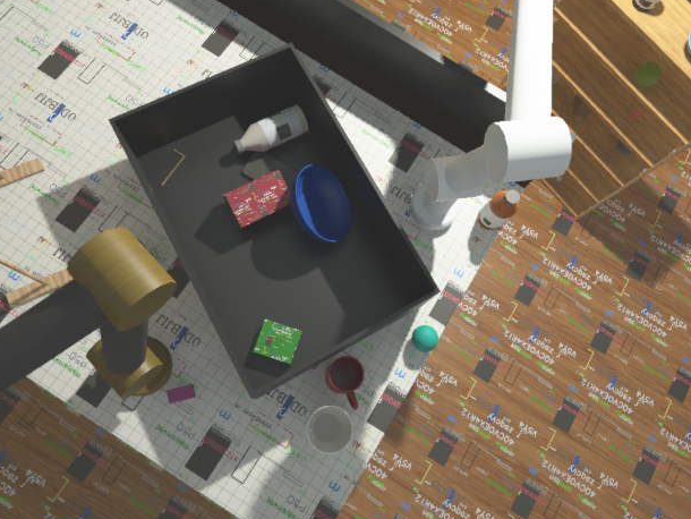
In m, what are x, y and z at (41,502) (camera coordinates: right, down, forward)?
(-1.005, 0.803, 1.853)

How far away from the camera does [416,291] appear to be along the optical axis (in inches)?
46.20

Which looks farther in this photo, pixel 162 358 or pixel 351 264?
pixel 351 264

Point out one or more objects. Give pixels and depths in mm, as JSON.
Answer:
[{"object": "block", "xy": [180, 393], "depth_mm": 1115}, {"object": "bottle", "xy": [498, 210], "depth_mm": 1189}, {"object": "bowl", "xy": [321, 204], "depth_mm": 1248}, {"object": "box", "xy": [257, 198], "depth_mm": 1168}]

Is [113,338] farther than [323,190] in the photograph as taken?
No

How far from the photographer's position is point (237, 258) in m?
1.210

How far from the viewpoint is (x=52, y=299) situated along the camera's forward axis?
2.285 ft

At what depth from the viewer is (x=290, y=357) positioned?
1.139 m

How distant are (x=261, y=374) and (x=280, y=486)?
0.222 m

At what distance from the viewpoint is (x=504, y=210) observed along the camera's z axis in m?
1.183

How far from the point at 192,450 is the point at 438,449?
1.155 metres

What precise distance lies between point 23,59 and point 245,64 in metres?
0.552

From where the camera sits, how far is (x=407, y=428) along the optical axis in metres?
2.025

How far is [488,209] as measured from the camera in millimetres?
1219

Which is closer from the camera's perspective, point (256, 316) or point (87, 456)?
point (256, 316)

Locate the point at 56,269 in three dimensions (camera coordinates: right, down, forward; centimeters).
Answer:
(-60.4, 2.0, 117.1)

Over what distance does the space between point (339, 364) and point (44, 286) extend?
625mm

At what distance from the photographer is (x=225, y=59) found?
133.2cm
